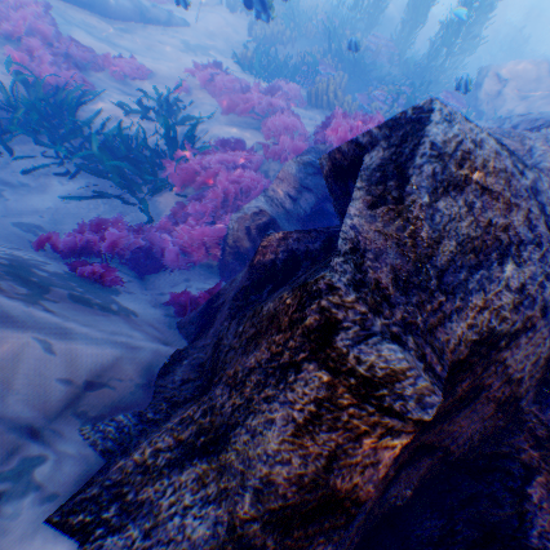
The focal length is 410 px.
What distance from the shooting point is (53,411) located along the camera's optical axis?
2352 millimetres

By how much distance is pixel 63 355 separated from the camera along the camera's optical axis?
2.61 meters

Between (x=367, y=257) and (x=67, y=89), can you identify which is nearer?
(x=367, y=257)

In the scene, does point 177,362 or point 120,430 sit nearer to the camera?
point 120,430

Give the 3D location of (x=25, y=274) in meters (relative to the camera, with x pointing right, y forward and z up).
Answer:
(-2.05, 3.59, 0.03)

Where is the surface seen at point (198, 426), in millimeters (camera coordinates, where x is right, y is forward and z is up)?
(-371, 2166, -741)

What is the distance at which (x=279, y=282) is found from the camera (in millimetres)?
3276

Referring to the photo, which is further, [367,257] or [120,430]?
[120,430]

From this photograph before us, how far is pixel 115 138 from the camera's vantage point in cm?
788

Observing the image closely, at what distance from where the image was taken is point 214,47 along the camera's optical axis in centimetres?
1405

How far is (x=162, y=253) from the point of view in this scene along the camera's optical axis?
6.13 metres

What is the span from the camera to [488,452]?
238 cm

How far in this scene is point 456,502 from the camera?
2342 mm

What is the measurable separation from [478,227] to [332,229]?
1.45m

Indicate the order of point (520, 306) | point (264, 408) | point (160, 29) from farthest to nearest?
1. point (160, 29)
2. point (520, 306)
3. point (264, 408)

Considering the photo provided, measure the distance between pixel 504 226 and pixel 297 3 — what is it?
758 inches

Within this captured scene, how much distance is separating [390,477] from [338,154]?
2186mm

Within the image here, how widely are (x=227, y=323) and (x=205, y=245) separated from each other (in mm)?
3396

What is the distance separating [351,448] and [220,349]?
1.12 metres

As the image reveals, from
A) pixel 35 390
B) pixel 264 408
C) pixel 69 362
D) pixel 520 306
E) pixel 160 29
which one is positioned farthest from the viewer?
pixel 160 29

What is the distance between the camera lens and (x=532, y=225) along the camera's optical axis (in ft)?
7.57

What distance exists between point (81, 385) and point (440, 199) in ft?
7.63

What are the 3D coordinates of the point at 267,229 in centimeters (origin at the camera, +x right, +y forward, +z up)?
(-7, 510, 59)
